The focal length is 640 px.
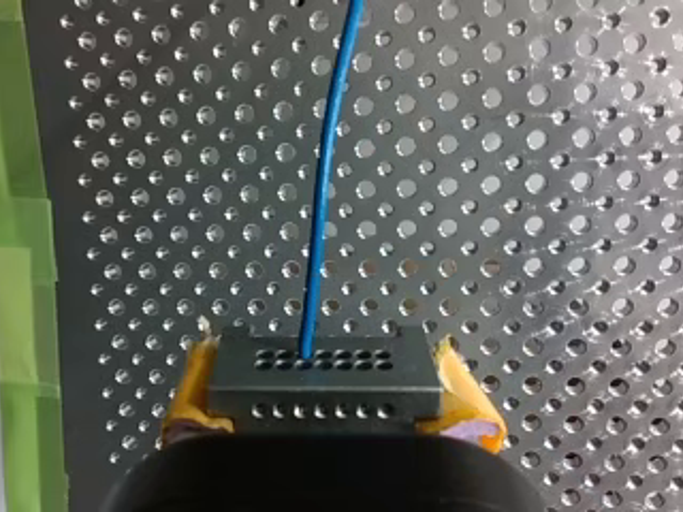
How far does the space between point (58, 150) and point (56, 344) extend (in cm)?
10.9

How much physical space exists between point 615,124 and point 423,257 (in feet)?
0.344

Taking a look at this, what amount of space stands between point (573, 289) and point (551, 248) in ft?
0.072

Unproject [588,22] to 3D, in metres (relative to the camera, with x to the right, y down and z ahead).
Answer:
(0.109, -0.104, 0.295)

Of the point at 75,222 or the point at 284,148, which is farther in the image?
the point at 75,222

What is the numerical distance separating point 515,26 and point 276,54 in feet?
0.366

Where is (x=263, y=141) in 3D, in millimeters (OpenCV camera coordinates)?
(-39, -57, 323)

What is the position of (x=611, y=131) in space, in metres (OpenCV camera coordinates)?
(0.123, -0.057, 0.301)

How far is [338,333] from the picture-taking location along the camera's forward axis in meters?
0.335

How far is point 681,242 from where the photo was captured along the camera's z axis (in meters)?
0.305

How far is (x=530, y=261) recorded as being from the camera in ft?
1.045

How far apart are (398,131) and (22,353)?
9.70 inches

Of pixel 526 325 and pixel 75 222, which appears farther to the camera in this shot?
pixel 75 222

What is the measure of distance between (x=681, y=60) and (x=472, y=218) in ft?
0.366

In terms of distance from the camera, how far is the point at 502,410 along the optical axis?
1.085 feet

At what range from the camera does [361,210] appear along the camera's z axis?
323mm

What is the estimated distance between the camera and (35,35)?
330 millimetres

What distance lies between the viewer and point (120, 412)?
362 mm

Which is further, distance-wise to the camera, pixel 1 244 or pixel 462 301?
pixel 1 244

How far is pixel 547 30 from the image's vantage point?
297mm

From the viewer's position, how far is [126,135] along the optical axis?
1.090ft
